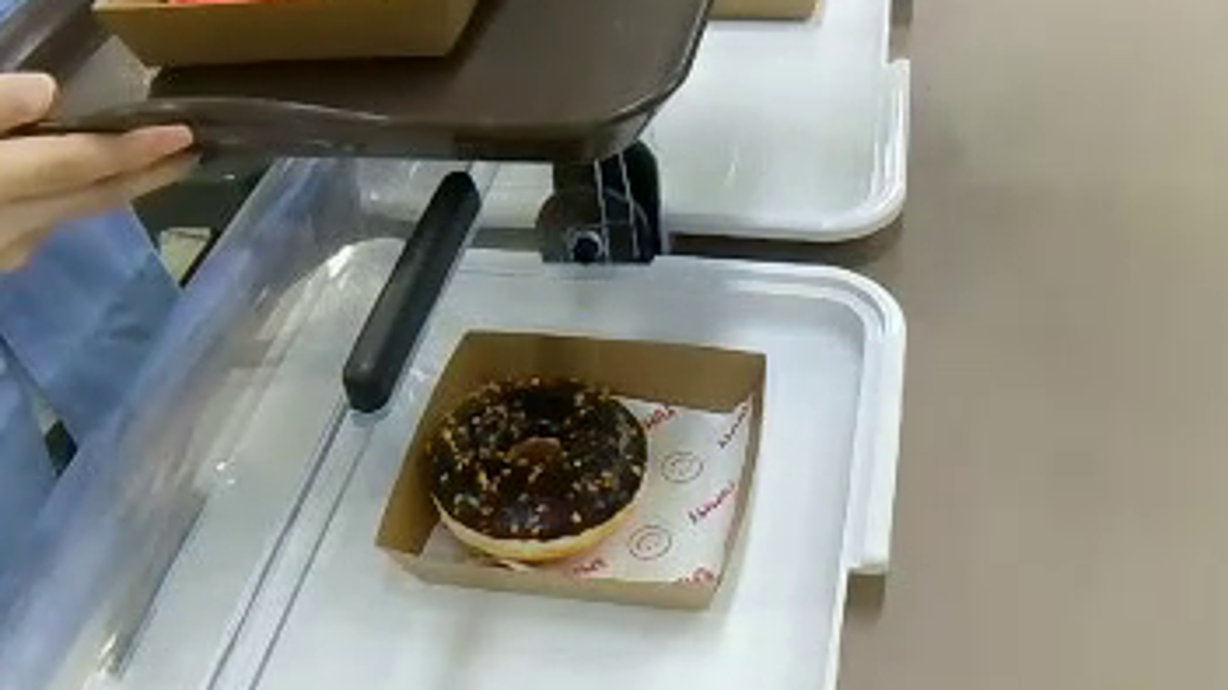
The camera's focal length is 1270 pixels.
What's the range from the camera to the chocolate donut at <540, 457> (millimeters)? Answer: 543 mm
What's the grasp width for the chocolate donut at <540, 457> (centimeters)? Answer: 9.3 cm
